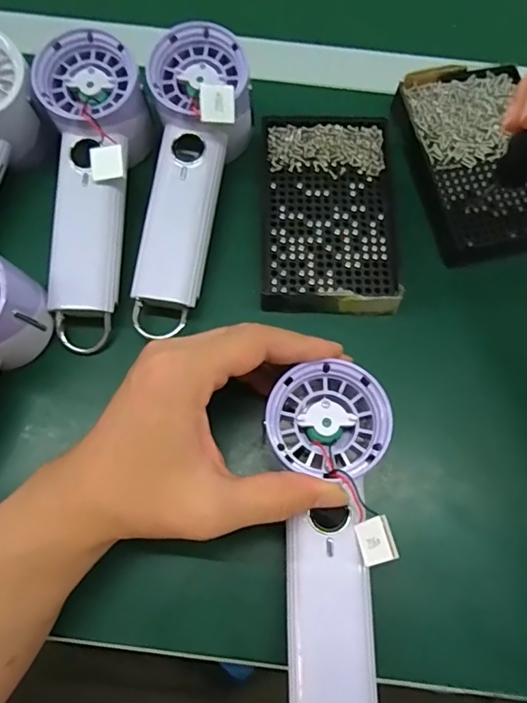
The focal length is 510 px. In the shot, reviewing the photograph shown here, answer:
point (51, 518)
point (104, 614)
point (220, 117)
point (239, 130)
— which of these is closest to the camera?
point (51, 518)

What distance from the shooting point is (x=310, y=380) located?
0.272m

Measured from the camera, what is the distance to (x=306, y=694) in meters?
0.232

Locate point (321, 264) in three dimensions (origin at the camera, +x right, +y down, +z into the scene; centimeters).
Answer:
(3.8, -5.6, 33.3)

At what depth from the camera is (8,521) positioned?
0.777 feet

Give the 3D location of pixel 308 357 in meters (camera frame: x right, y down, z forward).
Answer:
(0.023, 0.003, 0.259)

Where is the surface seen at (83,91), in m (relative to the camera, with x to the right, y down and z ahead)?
(-0.113, -0.163, 0.333)

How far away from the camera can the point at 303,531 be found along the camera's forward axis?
24.9 centimetres

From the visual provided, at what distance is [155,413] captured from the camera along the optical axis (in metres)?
0.223

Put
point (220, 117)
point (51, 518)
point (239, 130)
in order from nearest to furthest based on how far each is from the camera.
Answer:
point (51, 518) < point (220, 117) < point (239, 130)

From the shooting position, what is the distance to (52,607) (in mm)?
243

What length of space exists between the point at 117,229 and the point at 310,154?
14.1cm

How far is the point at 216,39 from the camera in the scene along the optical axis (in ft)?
1.099

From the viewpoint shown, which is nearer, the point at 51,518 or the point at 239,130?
the point at 51,518

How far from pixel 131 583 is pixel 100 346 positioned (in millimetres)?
143

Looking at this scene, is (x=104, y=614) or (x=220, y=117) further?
(x=220, y=117)

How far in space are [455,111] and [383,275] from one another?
138mm

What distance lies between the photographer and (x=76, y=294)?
0.313 metres

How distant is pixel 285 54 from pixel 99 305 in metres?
0.252

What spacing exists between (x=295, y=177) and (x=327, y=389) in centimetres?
16.4

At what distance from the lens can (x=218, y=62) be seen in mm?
335

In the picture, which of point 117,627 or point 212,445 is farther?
point 117,627

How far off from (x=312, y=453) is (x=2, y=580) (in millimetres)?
152
